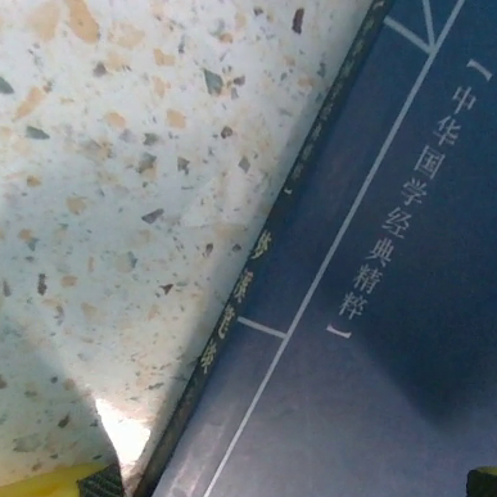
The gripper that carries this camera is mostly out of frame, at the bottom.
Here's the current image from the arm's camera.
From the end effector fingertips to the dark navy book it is 1.9 inches.
